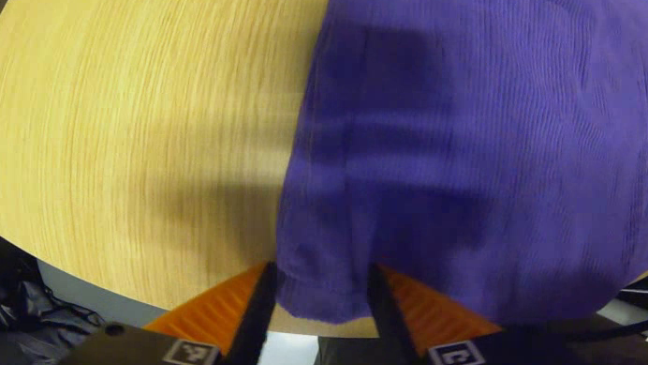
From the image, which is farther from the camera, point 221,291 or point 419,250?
point 419,250

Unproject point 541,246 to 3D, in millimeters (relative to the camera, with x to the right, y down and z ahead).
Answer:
(126, 46, 138)

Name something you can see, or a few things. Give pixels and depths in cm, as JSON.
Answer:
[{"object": "wooden table", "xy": [145, 88], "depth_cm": 13.2}, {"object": "purple ribbed garment", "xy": [491, 108], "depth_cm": 13.0}]

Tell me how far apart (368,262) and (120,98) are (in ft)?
0.545

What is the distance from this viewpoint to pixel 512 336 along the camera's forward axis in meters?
0.072

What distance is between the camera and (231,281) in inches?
5.02

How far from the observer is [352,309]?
149 millimetres

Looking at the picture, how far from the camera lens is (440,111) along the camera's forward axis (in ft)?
0.429

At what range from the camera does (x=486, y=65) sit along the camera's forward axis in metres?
0.126

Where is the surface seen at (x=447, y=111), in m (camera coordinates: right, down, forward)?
(0.059, -0.037, 0.131)

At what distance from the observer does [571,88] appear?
4.91 inches

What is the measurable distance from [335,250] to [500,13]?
169mm

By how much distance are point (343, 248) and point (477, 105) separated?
0.103 metres

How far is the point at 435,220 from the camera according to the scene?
5.50 inches

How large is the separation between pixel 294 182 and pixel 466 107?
93 mm

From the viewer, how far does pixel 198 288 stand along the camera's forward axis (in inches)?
5.80

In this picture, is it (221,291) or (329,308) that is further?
(329,308)
